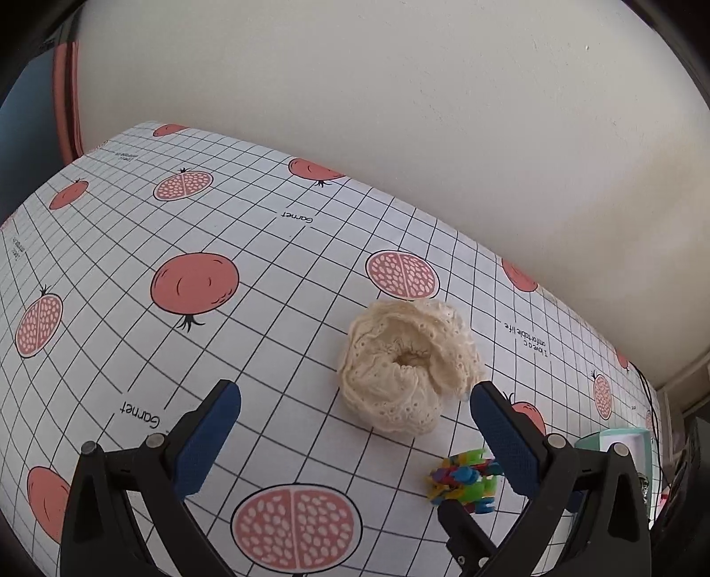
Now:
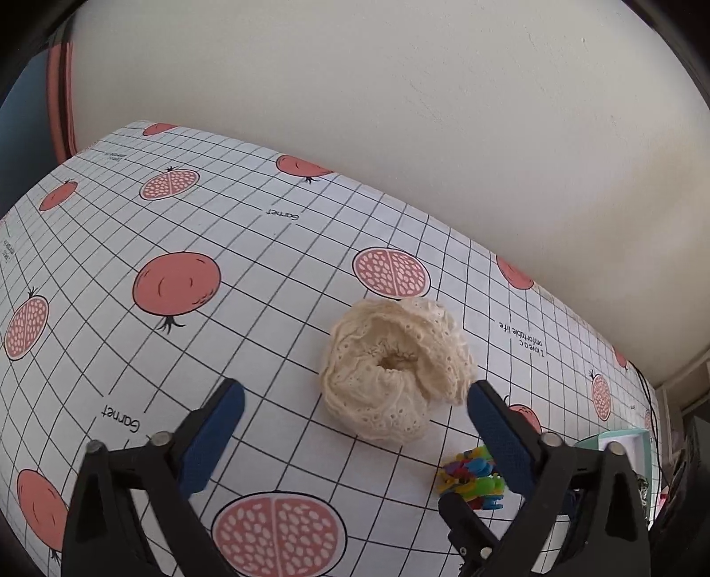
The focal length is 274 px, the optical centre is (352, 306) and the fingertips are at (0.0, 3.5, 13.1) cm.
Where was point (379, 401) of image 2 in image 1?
[395, 396]
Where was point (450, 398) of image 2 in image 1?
[460, 393]
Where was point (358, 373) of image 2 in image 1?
[375, 370]
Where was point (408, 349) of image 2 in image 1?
[421, 346]
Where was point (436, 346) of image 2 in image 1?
[447, 344]
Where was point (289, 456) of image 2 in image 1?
[308, 449]
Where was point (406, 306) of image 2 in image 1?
[419, 306]
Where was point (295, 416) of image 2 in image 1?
[313, 410]
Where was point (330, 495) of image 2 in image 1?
[347, 487]
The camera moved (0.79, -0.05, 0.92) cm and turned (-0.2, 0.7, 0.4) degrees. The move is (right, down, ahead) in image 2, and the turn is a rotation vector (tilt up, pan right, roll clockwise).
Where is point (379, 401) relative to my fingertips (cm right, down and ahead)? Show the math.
Same point in image 1: (395, 396)
Lens distortion: too large to triangulate
Depth by eye ≈ 12.7 cm
Right of the camera ≈ 1.3 cm
Down from the camera ≈ 4.7 cm
From the fingertips = (right, down, depth) − fingertips = (1.3, 4.7, 12.7) − (0.0, 3.5, 13.1) = (1.3, 1.2, -0.4) cm
If I closed now, would that point be between the fingertips? maybe
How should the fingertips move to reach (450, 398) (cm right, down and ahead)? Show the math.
Same point in image 1: (460, 393)
Lens distortion: small
With the camera's turn undone = (460, 393) rotated by (0.2, -0.7, -0.4) degrees = (457, 391)
Parallax in x = 457 − 450 = 7 px, too small to triangulate
Depth by eye ≈ 13.7 cm
Right of the camera ≈ 5.3 cm
Down from the camera ≈ 5.0 cm
From the fingertips = (right, down, depth) − fingertips = (5.3, 5.0, 13.7) − (0.0, 3.5, 13.1) = (5.3, 1.5, 0.6) cm
If I closed now, would that point be between the fingertips? no
